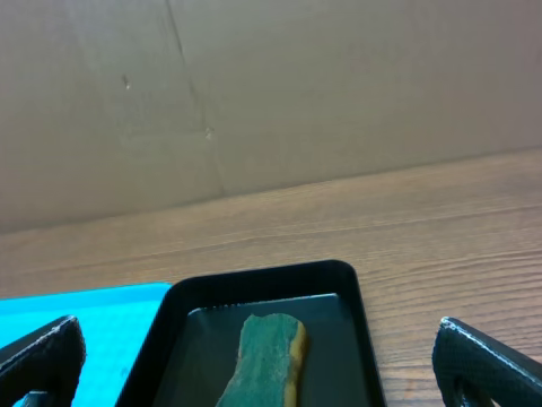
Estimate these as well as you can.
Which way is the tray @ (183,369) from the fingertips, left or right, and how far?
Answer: Measured sideways from the fingers, the position of the tray @ (183,369) is 7 cm left.
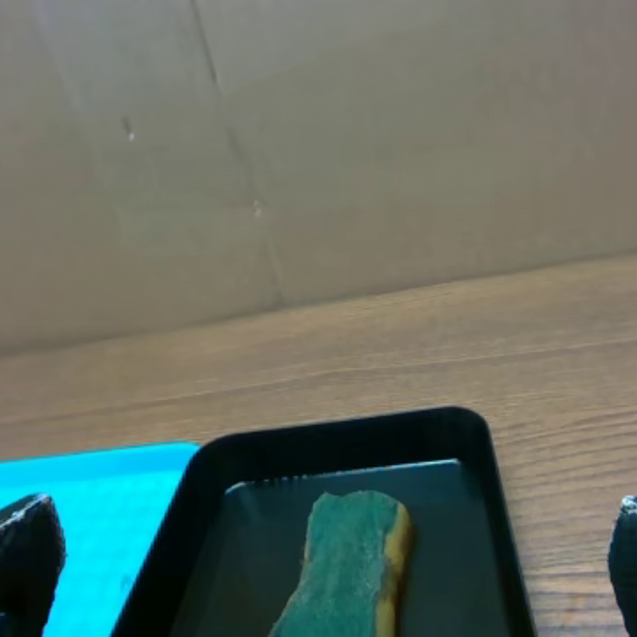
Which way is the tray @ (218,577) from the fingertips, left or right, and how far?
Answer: Measured sideways from the fingers, the position of the tray @ (218,577) is 7 cm left.
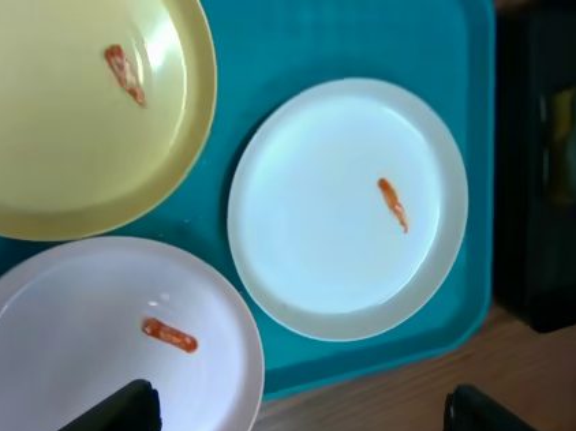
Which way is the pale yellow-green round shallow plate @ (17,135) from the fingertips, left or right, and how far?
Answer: Measured sideways from the fingers, the position of the pale yellow-green round shallow plate @ (17,135) is 16 cm left.
